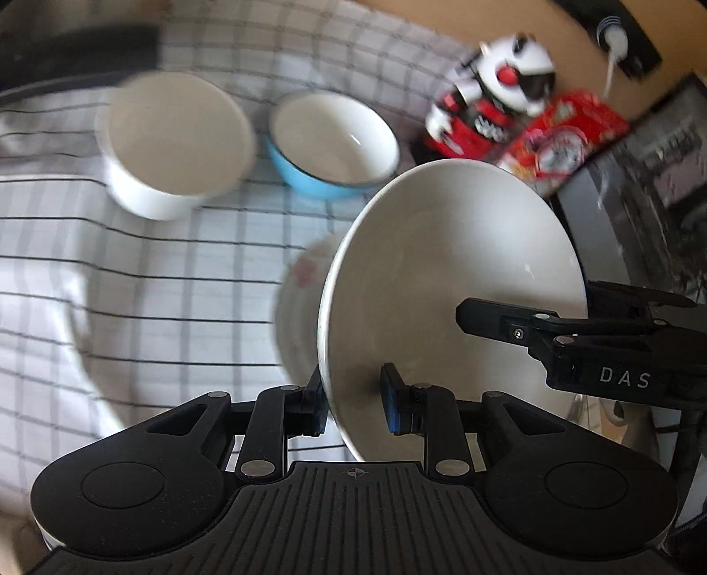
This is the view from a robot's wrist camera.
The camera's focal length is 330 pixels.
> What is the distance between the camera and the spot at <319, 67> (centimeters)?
32.3
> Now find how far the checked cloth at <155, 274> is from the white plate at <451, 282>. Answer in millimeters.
255
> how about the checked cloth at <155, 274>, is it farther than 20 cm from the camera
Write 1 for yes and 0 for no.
1
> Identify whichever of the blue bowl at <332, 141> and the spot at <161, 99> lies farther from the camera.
blue bowl at <332, 141>
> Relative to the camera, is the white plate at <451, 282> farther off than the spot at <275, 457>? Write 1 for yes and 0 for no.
1
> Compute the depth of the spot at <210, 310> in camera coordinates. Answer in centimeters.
27.7
